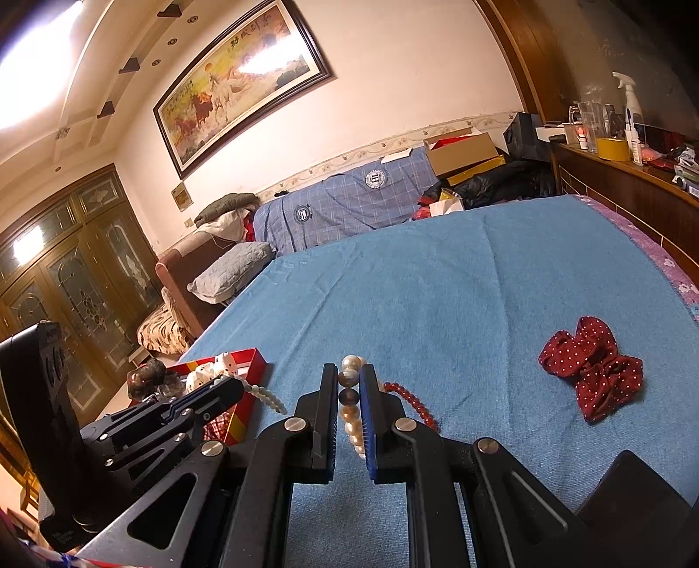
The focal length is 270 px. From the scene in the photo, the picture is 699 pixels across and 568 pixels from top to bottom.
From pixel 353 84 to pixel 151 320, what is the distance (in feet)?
10.152

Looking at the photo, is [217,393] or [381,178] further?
[381,178]

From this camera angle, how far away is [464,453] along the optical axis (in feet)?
0.221

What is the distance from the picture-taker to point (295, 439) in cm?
7.3

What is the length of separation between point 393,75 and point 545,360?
1886 mm

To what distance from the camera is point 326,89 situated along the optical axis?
1.457 metres

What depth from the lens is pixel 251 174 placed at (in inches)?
81.45

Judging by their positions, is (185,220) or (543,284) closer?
(543,284)

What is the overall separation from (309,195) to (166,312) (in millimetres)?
2040

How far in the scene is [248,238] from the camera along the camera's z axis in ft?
6.923

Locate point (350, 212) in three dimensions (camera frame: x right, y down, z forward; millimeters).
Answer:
(42, -562, 1647)

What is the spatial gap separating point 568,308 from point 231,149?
2.543 meters

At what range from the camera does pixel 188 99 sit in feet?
5.585

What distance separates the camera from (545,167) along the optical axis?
3.025 ft

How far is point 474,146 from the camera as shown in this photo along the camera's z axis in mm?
1001

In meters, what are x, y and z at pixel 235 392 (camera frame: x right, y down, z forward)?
(-0.075, 0.063, 0.166)

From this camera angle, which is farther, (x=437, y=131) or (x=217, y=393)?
(x=437, y=131)

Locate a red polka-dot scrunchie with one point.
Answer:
(594, 367)
